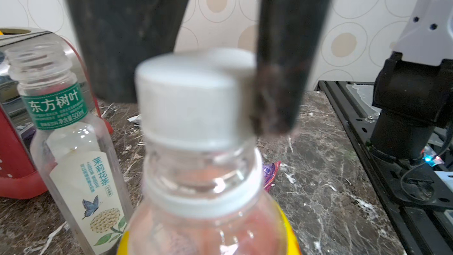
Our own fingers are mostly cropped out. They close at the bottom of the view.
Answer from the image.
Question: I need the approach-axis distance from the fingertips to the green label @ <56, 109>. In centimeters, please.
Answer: roughly 9.0 cm

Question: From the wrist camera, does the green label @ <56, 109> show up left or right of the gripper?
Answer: left

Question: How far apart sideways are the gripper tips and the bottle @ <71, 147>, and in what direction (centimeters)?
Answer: 10.9 cm to the left

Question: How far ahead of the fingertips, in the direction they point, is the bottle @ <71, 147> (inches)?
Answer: roughly 3.4 in

